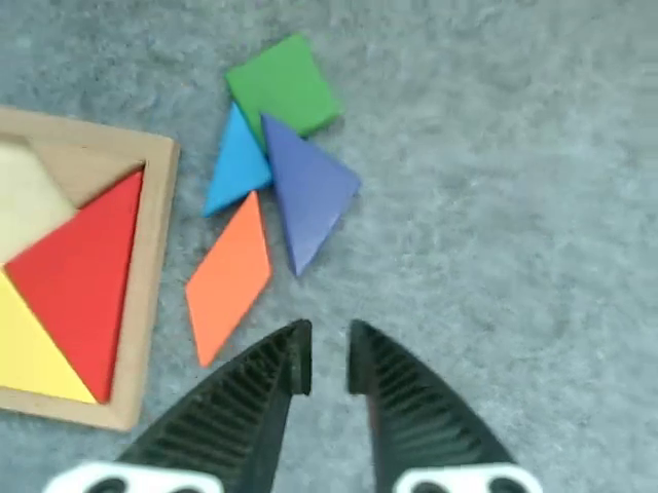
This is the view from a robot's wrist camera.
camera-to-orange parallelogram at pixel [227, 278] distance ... 19 centimetres
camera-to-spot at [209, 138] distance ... 19 centimetres
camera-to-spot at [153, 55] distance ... 19 centimetres
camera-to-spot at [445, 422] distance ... 9 centimetres
